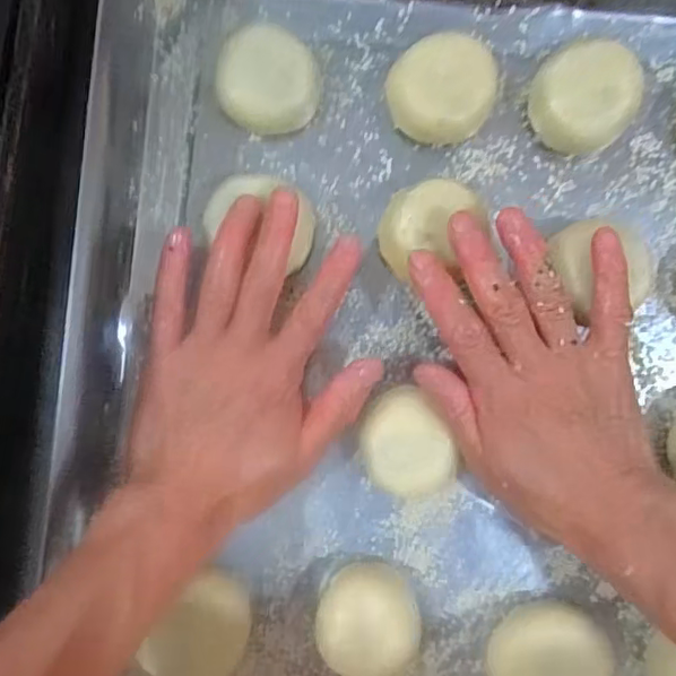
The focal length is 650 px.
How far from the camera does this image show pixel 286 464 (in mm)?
304

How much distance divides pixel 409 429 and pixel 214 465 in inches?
3.64

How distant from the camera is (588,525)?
0.912 ft

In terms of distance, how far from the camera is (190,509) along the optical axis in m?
0.288

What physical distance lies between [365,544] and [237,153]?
215 millimetres

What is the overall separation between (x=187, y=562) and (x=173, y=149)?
204 mm

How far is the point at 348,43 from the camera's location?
33.7 cm

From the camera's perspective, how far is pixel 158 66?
33.9 cm

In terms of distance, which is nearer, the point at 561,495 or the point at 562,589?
the point at 561,495

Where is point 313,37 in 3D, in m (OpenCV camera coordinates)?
(-0.013, -0.155, 0.338)

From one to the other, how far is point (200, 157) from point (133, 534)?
18.9cm

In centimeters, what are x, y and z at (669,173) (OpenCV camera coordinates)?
(16.8, -8.3, 33.2)

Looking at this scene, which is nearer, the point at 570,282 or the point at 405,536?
the point at 570,282

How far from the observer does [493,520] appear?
13.27 inches

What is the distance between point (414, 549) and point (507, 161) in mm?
207

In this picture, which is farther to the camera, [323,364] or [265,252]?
[323,364]

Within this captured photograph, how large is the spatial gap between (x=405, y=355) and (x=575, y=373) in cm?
8.6

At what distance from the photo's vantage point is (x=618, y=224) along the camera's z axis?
13.11 inches

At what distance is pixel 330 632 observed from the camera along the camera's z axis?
31.8 cm

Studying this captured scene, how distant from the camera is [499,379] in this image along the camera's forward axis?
29.1cm

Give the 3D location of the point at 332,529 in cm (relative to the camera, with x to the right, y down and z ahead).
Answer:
(-0.3, 10.0, 34.2)
